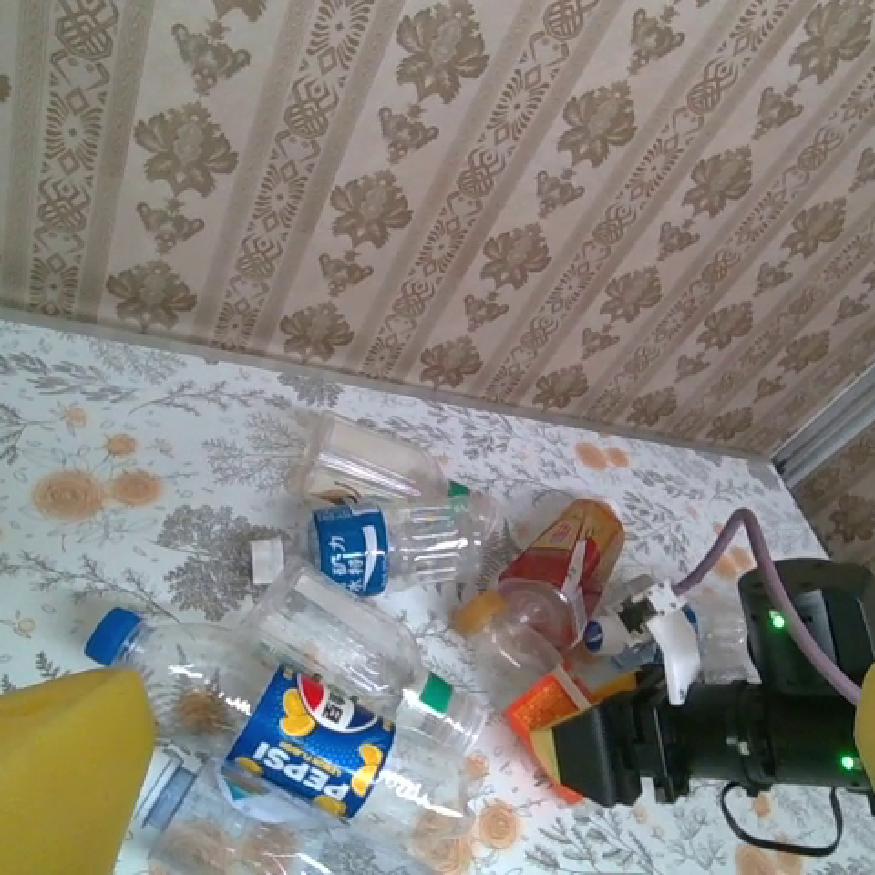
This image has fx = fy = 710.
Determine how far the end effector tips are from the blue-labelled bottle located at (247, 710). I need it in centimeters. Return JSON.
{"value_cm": 33.2}
